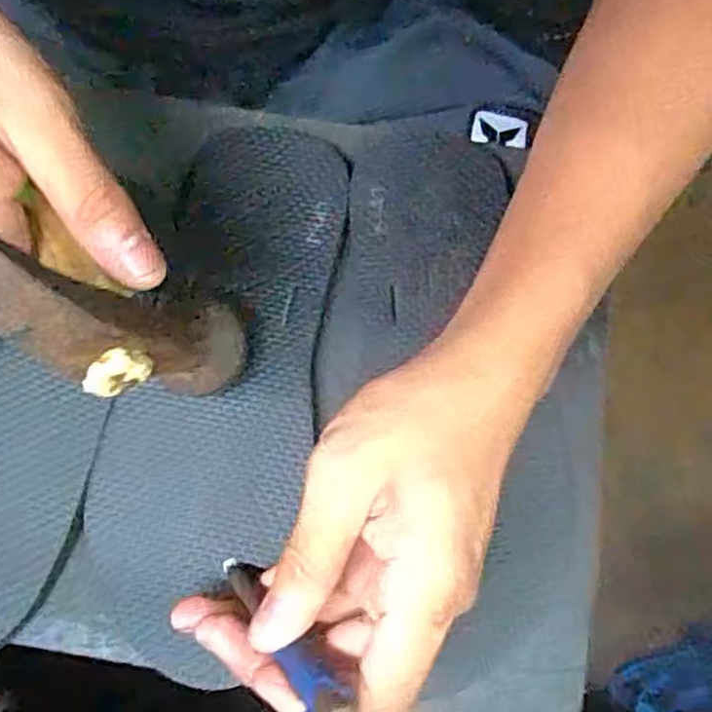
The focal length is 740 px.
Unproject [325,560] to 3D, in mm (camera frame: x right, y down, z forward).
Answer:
(-10, 69, 248)

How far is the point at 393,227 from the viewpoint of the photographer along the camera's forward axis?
346 millimetres

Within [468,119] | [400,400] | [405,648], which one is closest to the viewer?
[405,648]

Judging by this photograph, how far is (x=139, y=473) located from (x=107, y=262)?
0.113 metres

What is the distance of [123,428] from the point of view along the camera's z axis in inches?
12.81

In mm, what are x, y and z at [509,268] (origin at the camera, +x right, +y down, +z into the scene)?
(58, -33, 279)

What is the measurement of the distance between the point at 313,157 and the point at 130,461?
0.550ft

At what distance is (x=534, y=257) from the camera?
10.71 inches

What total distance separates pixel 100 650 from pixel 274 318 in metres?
0.160

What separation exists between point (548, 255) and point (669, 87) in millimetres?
75

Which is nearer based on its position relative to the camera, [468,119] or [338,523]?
[338,523]

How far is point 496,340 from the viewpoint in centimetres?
26.6

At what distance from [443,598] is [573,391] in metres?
0.140

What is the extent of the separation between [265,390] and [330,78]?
18.7cm

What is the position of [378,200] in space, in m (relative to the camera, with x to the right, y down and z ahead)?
(0.011, -0.074, 0.350)

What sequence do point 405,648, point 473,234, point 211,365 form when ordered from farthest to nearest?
point 473,234 → point 211,365 → point 405,648

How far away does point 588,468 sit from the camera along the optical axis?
12.81 inches

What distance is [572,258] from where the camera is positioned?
0.268 metres

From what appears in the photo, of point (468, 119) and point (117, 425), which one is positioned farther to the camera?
point (468, 119)

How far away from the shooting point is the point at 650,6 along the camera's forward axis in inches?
10.80

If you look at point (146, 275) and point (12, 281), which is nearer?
point (12, 281)

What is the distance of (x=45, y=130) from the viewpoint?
0.769ft

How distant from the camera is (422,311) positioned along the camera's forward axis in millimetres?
335
